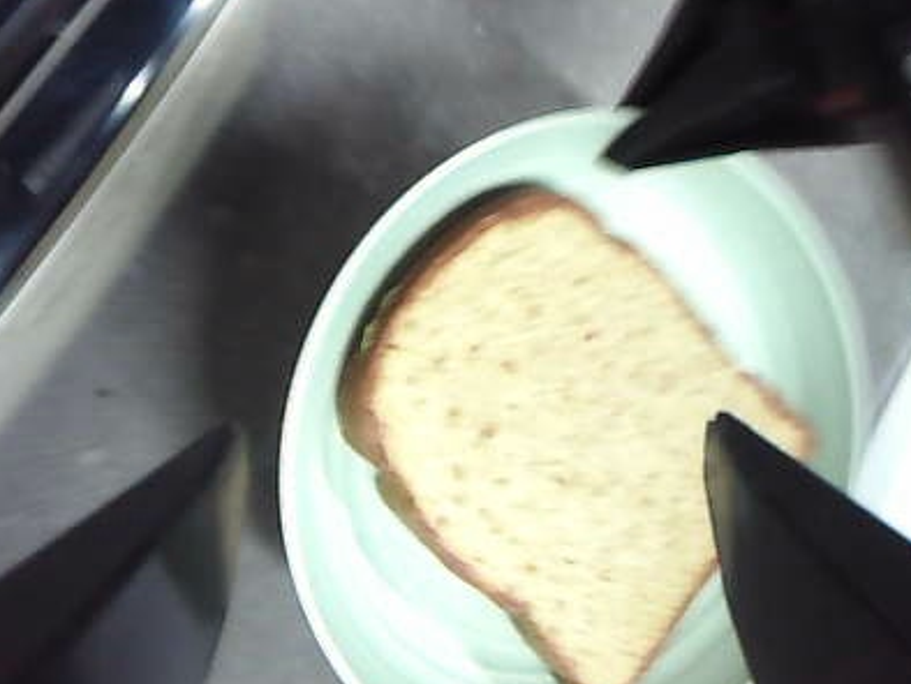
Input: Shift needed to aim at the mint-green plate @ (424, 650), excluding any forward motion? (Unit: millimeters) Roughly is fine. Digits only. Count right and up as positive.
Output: [-18, -169]
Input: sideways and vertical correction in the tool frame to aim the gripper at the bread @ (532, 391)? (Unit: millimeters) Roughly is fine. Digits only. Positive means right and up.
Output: [14, -88]
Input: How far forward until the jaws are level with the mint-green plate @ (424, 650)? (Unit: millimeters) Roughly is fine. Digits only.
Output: 145
